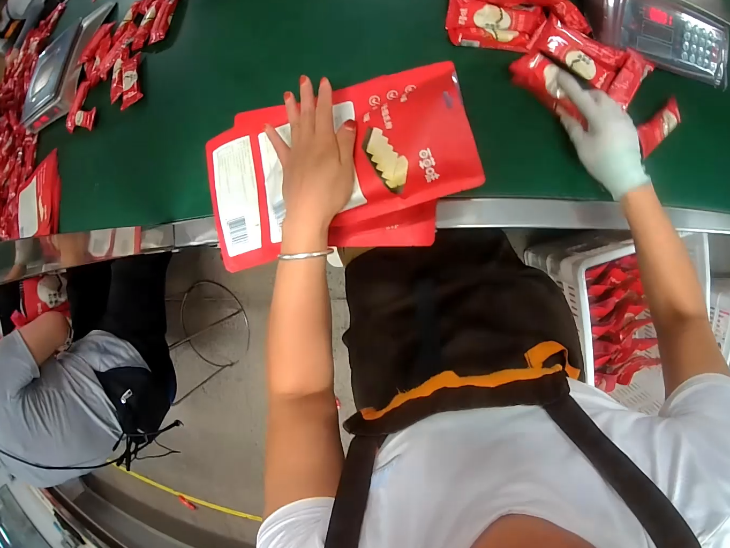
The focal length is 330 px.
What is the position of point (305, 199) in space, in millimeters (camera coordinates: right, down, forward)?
(-64, -78, 338)

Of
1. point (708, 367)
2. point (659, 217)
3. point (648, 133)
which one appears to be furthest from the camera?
point (648, 133)

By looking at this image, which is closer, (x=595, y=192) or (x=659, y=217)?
(x=659, y=217)

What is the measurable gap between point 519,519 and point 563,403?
0.102m

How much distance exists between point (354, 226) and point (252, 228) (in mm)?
144

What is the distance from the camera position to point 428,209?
0.399 meters

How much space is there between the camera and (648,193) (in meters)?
0.267

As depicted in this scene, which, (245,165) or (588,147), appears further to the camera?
(245,165)

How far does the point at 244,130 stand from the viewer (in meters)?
0.426

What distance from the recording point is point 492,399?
0.844 ft

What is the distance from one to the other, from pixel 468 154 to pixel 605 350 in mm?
884

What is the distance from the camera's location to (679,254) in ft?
0.817

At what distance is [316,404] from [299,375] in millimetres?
36

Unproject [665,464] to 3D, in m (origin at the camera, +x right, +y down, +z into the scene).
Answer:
(0.192, 0.132, 0.121)

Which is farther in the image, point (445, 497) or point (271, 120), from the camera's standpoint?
point (271, 120)

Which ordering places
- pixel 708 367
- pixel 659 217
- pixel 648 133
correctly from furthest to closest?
pixel 648 133, pixel 659 217, pixel 708 367

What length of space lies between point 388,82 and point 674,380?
485mm

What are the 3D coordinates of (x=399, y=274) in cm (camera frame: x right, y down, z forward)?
(5.5, 0.0, 51.6)

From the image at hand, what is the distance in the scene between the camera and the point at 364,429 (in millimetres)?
292

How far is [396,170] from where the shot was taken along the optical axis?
34.3 centimetres

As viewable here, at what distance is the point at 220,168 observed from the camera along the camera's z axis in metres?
0.436

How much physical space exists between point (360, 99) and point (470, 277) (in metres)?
0.303

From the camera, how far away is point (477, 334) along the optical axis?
1.465 feet
